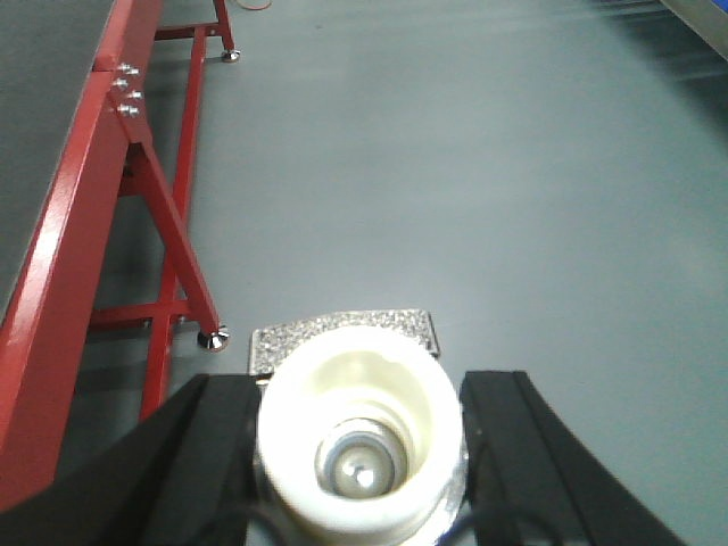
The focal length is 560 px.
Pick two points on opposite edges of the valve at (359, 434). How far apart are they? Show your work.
Real size ~ 4.2 cm
Edges: (258, 436), (462, 433)
Apparent size = sqrt((462 - 258)**2 + (436 - 433)**2) = 204 px
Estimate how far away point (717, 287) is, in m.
1.55
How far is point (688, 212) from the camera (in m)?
1.71
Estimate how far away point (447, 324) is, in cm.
145.5
